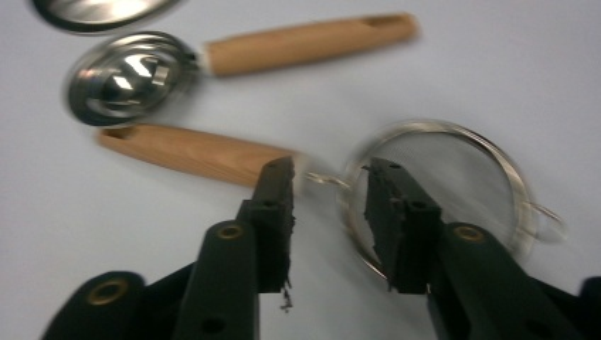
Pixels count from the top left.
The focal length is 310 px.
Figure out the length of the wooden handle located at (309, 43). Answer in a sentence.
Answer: It comes to about 120 millimeters.
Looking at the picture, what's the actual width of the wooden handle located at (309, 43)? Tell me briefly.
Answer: Around 19 millimeters across.
